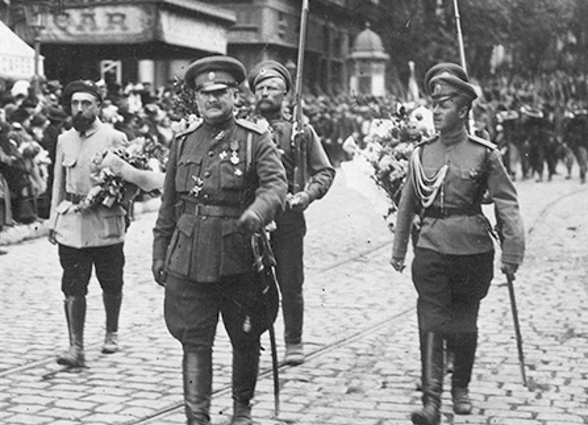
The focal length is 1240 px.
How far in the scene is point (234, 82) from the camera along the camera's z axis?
615 centimetres

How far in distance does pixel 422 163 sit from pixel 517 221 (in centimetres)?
59

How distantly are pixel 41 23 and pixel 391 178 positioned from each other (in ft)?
62.2

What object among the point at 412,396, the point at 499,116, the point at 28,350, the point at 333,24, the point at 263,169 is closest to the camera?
the point at 263,169

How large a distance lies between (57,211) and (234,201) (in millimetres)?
2532

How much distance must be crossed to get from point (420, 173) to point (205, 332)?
153 cm

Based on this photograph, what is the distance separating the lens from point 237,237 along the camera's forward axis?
605 centimetres

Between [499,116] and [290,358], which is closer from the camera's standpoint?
[290,358]

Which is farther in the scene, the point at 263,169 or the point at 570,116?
the point at 570,116

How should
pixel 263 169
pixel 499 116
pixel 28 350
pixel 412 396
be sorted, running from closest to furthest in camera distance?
pixel 263 169 → pixel 412 396 → pixel 28 350 → pixel 499 116

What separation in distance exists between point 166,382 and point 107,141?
1.75m

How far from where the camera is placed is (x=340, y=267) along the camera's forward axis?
1359cm

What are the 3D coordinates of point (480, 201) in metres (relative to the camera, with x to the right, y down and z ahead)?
(0.99, -0.06, 6.69)

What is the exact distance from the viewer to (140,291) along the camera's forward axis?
11.7m

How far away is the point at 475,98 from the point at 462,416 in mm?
1722

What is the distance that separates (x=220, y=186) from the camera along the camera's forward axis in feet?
19.9

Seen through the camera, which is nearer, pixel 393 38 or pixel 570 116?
pixel 570 116

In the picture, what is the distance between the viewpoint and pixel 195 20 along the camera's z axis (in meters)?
30.0

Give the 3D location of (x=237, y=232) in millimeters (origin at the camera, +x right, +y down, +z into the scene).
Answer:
(-275, 96, 6045)

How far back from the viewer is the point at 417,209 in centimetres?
681

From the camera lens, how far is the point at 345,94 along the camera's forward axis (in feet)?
129

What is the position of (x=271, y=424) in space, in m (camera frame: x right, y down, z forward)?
(-0.12, 1.12, 6.59)

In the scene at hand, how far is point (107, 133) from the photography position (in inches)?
331
